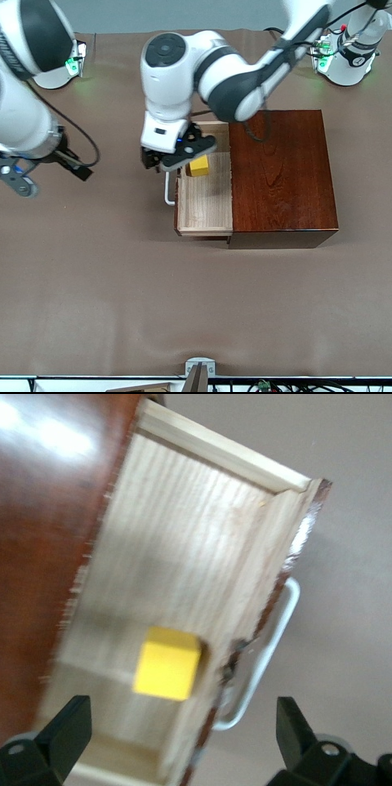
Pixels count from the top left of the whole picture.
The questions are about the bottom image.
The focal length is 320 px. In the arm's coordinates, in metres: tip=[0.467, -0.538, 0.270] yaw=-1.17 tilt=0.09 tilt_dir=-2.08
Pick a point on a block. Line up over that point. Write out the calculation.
Block: at (167, 662)
Where the gripper would land: (184, 633)
Gap right in the picture ≈ -0.015 m
Gap up in the picture ≈ -0.021 m
Picture right, in the arm's axes = (cos(yaw), sin(yaw)) = (cos(-1.17), sin(-1.17)) = (0.390, -0.921)
Picture up, in the arm's axes = (-sin(yaw), cos(yaw)) = (0.921, 0.390)
Move = gap right × picture right + gap up × picture up = -0.015 × (0.390, -0.921) + (-0.021) × (0.921, 0.390) = (-0.025, 0.006) m
Target = tip + move = (0.467, -0.538) + (-0.025, 0.006) = (0.442, -0.532) m
Distance to move = √((-0.025)² + 0.006²) = 0.026 m
Lined up before moving (within 0.02 m)? 0.026 ≥ 0.02, so no
